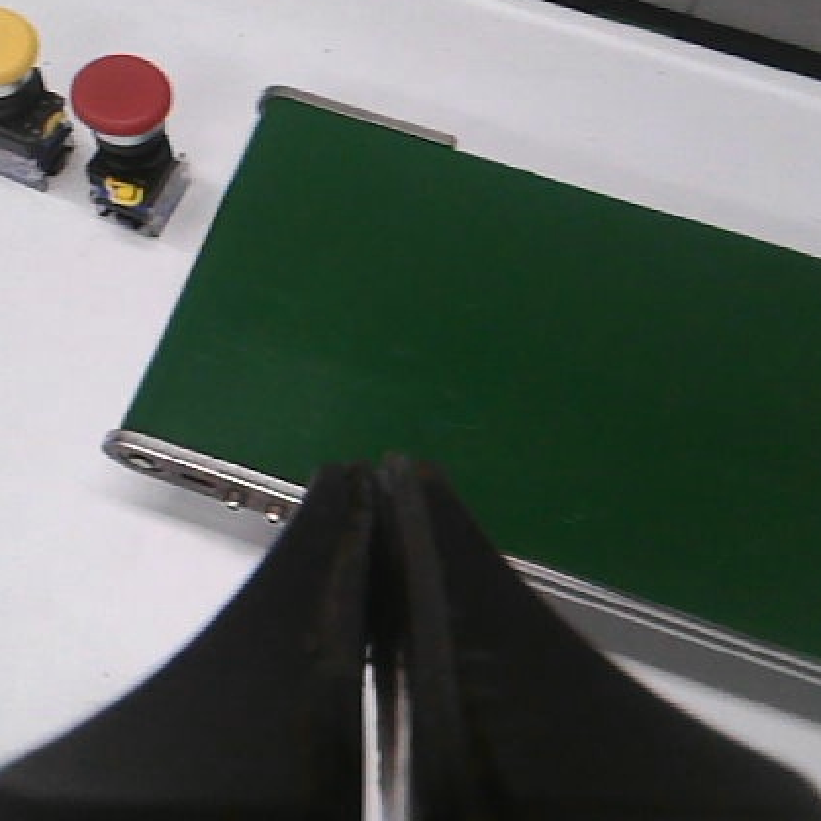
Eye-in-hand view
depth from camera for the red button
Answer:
Approximately 36.5 cm
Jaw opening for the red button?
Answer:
Approximately 3.7 cm
